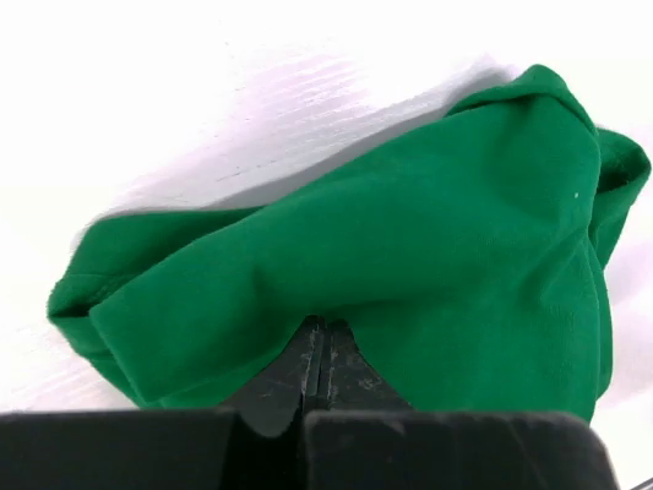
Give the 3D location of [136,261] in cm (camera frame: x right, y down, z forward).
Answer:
(-5.6, 0.5, 14.4)

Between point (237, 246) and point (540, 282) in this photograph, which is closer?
point (237, 246)

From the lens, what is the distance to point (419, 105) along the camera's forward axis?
161mm

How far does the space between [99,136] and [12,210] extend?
3.3 cm

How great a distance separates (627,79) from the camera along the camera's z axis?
179 millimetres

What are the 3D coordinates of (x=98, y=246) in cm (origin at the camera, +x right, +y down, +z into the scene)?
(-6.7, 0.1, 14.4)

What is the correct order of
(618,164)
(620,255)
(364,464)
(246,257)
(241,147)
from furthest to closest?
1. (620,255)
2. (618,164)
3. (241,147)
4. (246,257)
5. (364,464)

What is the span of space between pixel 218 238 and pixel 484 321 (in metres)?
0.088

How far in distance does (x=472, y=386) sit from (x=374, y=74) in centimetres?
10.7

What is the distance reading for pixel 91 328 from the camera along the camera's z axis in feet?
0.424

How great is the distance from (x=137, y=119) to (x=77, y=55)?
0.020 meters

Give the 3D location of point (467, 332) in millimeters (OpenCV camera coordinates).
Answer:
(45, 28, 151)

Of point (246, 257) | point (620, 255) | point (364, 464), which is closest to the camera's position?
point (364, 464)

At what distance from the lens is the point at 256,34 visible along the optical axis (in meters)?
0.139

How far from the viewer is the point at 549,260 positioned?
150 mm

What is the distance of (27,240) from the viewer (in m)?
0.144

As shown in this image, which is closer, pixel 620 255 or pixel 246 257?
pixel 246 257

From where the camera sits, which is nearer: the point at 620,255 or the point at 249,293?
the point at 249,293

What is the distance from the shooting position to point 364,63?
0.493ft

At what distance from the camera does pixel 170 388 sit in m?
0.126

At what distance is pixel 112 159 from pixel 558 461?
0.141 meters

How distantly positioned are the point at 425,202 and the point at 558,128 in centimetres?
4.8

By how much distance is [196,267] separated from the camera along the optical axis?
0.125 meters
